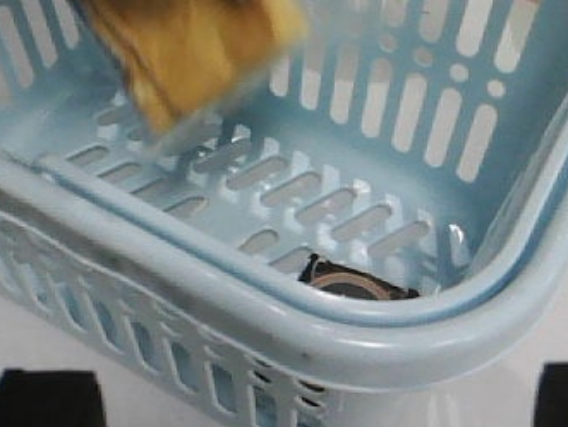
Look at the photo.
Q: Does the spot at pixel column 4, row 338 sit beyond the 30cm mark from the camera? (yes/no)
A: Yes.
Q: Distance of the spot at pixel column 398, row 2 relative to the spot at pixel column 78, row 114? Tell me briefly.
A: They're about 20.3cm apart.
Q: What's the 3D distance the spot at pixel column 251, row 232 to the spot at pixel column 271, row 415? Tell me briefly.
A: The distance is about 10.9cm.
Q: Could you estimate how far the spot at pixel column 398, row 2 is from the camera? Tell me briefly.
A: Looks like 39.1cm.
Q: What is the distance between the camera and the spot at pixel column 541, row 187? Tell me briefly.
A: Looks like 24.1cm.
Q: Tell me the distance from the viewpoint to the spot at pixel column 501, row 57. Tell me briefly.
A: Depth: 39.9cm.
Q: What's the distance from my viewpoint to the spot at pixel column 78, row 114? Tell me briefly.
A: Looks like 49.1cm.
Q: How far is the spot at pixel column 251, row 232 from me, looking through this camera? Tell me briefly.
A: About 44.7cm.
